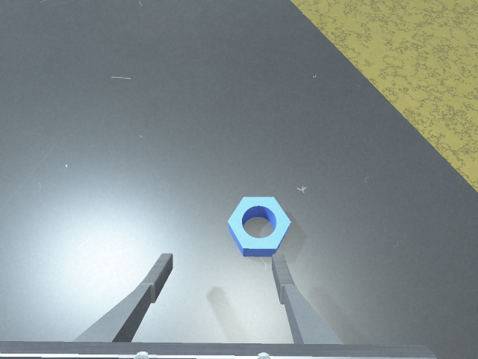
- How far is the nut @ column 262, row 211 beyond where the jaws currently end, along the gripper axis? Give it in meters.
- Estimated 0.049 m.
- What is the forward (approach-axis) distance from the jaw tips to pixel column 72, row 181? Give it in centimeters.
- 8.1 cm from the fingertips.
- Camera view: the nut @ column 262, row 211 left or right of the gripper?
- Hmm, right.
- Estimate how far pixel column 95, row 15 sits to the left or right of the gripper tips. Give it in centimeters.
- Something like 17.6 cm to the left.
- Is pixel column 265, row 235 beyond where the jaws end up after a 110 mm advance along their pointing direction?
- No
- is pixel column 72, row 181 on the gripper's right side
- No
